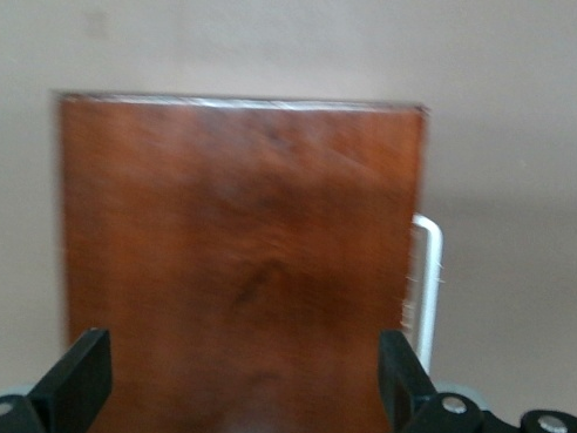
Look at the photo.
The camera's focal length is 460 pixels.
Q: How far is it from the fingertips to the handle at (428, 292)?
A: 30.4 centimeters.
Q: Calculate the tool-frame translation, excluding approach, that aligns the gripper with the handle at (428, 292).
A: Right 15.3 centimeters / down 7.1 centimeters.
